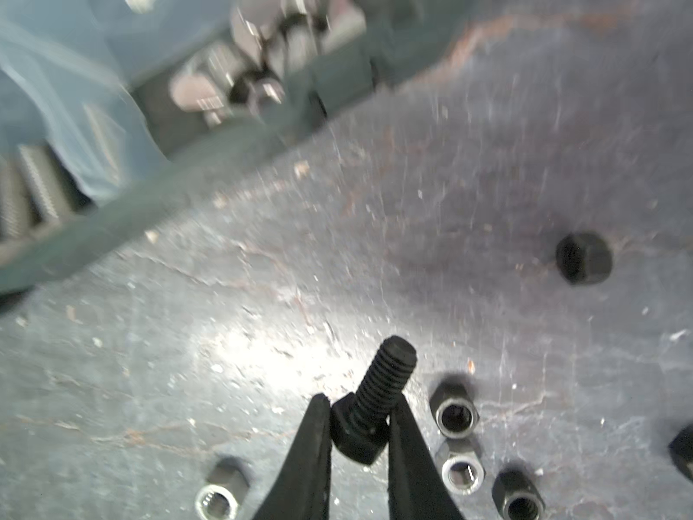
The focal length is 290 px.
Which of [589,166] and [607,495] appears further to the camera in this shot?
[607,495]

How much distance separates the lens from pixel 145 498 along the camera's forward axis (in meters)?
0.184

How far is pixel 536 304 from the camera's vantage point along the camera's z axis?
0.143m

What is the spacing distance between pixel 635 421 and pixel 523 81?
6.67 inches

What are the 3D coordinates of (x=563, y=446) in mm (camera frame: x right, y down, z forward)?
(115, 92, 151)

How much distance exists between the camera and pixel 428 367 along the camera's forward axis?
0.504 feet

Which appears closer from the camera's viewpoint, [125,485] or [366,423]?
[366,423]

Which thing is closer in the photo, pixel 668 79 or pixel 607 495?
pixel 668 79

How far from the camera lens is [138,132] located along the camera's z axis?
0.455ft

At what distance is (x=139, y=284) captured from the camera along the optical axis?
16.6 cm

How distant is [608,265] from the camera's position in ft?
0.387

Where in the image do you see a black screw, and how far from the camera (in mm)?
[383,382], 81 mm

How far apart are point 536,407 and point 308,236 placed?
145 millimetres

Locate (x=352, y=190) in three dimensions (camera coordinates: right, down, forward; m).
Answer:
(0.003, -0.033, 0.146)

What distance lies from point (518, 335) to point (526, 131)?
0.094 metres

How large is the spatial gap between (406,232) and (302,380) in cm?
9.4

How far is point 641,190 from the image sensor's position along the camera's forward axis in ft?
0.427

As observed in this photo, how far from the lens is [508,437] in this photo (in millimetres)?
154
